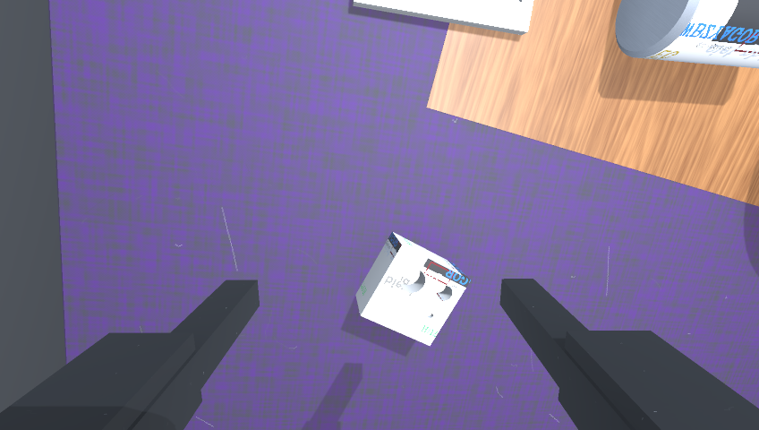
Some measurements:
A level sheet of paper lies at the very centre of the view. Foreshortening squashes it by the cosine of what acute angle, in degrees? 17
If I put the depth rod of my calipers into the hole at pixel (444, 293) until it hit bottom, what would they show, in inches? 0.6
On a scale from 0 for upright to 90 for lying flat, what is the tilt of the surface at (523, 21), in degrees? 90
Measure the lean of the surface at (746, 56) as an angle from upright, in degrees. 22
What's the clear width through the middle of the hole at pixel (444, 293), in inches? 0.5
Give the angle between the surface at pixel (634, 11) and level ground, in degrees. 90
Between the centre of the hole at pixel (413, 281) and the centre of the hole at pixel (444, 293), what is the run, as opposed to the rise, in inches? 1.1
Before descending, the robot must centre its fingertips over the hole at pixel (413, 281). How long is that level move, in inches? 2.4
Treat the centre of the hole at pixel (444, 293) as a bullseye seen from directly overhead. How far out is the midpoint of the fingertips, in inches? 3.5
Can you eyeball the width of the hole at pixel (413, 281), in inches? 0.8
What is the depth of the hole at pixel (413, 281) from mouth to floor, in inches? 0.6
